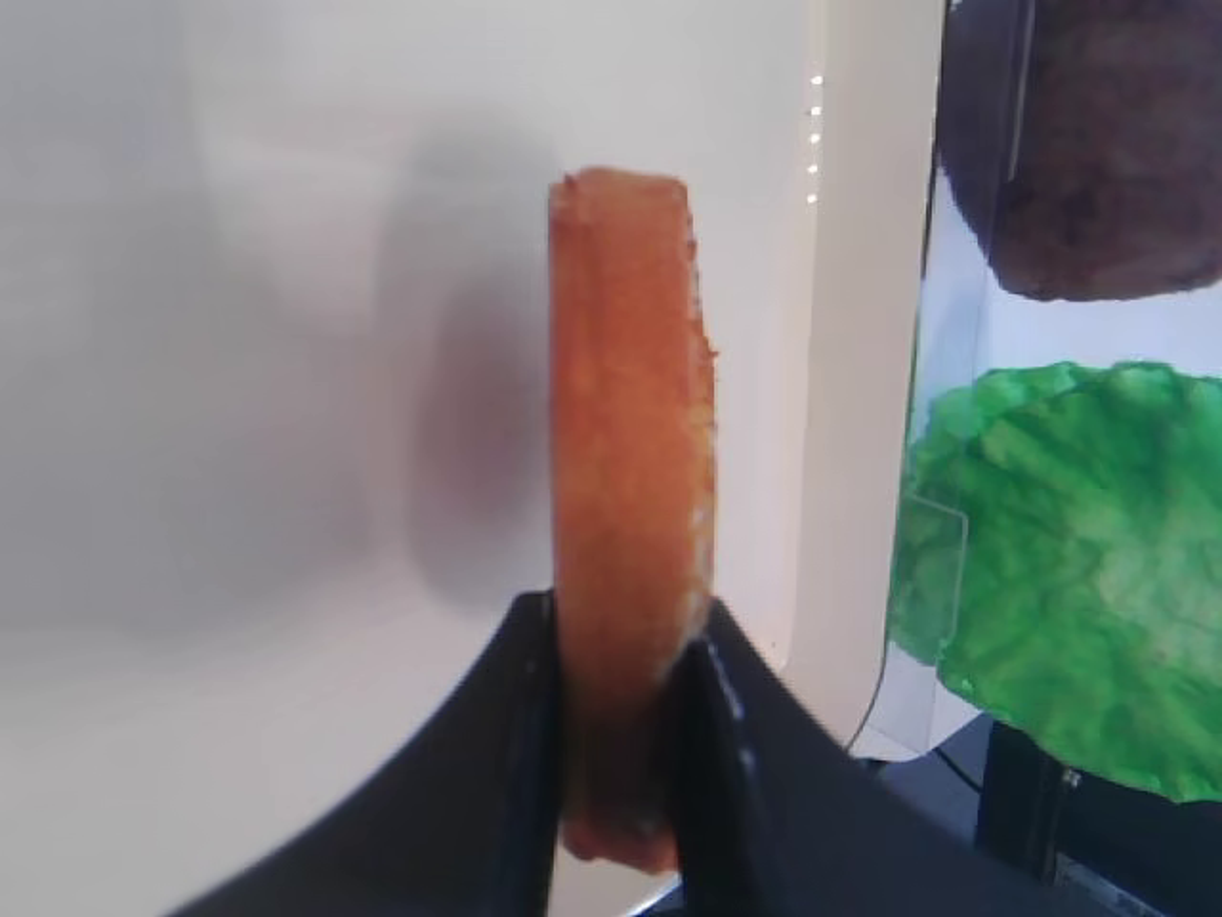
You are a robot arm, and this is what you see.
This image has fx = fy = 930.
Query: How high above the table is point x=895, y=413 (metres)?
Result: 0.020 m
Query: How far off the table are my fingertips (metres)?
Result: 0.065 m
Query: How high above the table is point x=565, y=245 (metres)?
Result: 0.063 m
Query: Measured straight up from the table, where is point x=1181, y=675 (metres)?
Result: 0.075 m
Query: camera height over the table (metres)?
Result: 0.147 m
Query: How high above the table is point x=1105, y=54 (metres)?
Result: 0.045 m
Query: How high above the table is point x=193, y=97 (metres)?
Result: 0.000 m
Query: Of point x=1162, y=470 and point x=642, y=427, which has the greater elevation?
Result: point x=642, y=427
